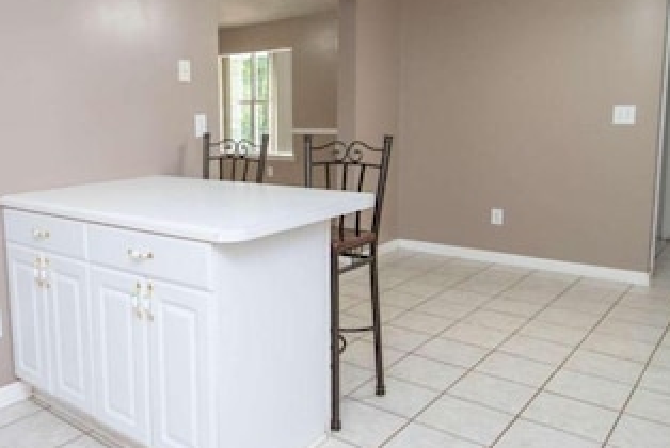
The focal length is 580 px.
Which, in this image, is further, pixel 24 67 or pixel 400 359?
pixel 400 359

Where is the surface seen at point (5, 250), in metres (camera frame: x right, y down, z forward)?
(-1.39, 0.12, 2.24)

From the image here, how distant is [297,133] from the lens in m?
7.00

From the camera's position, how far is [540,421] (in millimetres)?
2570

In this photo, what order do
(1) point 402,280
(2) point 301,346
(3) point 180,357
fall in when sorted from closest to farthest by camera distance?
(3) point 180,357 < (2) point 301,346 < (1) point 402,280

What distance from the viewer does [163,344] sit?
1791mm

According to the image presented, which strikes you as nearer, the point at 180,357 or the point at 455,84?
the point at 180,357

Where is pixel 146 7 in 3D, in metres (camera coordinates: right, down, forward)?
(-0.93, -1.07, 2.65)

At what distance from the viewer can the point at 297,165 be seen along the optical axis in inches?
285

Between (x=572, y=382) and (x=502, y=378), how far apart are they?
294 mm

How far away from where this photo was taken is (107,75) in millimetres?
2522

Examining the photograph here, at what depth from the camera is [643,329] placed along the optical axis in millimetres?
3641

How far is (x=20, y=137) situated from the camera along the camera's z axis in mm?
2211

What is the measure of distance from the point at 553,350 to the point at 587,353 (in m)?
0.16

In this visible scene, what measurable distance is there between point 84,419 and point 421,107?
3.66 meters

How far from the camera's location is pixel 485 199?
4.87 metres

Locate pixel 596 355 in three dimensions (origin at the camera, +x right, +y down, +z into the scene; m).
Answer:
(1.23, 0.62, 3.25)

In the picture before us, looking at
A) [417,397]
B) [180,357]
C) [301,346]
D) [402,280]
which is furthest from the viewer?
[402,280]

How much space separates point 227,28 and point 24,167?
5.73 meters

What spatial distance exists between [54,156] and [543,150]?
11.6 feet

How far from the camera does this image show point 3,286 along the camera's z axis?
7.40 feet

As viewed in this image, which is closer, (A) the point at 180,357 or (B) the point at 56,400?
(A) the point at 180,357

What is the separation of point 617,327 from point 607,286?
826 mm
